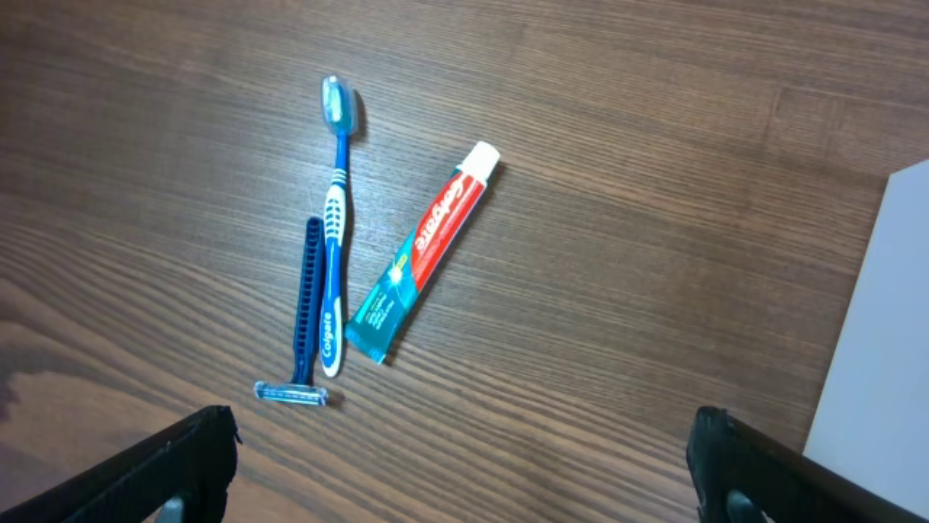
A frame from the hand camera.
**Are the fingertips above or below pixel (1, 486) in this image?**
above

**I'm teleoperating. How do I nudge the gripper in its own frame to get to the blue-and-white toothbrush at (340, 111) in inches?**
left by 3.1 inches; up by 1.1 inches; forward by 9.3 inches

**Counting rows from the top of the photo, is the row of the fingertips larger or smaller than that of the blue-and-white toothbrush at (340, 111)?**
larger

